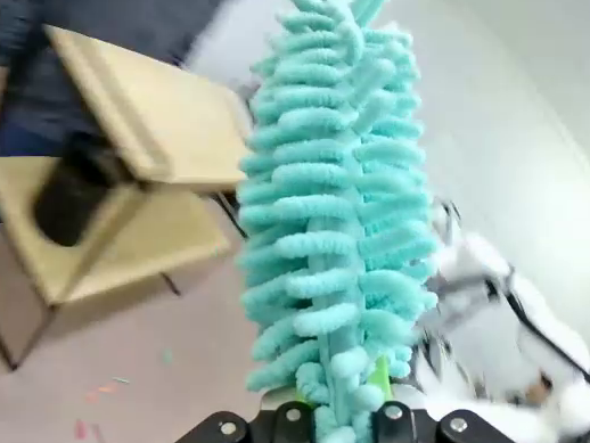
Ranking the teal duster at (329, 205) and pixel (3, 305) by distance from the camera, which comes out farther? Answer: pixel (3, 305)
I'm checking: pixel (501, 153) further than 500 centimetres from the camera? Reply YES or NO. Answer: NO
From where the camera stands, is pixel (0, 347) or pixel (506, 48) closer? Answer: pixel (0, 347)
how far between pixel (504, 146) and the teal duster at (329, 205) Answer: 361.1 centimetres
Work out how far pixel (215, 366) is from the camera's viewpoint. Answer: 72.5 centimetres
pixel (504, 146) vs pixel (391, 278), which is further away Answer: pixel (504, 146)
